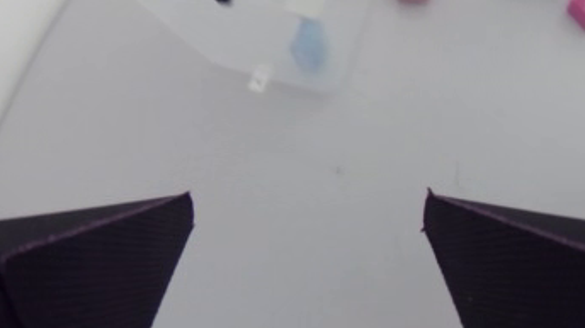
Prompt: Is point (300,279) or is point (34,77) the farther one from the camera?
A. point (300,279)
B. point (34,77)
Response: B

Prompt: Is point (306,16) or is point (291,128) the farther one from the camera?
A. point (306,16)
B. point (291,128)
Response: B

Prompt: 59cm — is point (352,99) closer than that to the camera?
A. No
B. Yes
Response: B

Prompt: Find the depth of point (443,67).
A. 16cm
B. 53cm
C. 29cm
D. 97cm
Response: C

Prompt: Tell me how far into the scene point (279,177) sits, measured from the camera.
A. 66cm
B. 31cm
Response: B

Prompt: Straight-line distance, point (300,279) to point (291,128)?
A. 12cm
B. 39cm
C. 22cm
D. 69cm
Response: A

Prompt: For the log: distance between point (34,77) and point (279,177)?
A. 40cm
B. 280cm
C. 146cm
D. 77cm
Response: A

